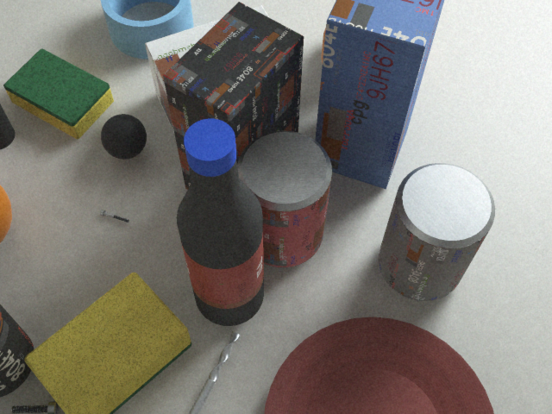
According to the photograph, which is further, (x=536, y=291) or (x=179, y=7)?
(x=179, y=7)

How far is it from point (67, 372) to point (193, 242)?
0.523ft

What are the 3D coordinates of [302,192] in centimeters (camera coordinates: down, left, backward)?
(-1.1, -2.0, -53.6)

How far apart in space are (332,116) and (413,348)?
0.20 m

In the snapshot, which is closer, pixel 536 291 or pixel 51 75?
pixel 536 291

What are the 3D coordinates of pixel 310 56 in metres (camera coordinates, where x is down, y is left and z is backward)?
(-0.159, -0.036, -0.746)

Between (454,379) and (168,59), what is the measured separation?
1.215 ft

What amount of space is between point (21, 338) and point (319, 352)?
0.772 ft

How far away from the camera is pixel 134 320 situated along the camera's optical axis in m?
0.56

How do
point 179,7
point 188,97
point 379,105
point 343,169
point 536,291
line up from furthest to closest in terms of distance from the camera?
point 179,7 → point 343,169 → point 536,291 → point 379,105 → point 188,97

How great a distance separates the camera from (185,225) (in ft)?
1.56

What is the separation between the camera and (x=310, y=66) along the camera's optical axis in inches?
29.11

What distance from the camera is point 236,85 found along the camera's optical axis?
1.699ft

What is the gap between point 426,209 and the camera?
0.53 meters

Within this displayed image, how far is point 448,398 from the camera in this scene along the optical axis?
560 mm

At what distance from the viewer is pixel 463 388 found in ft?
1.83

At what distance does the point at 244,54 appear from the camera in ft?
1.75

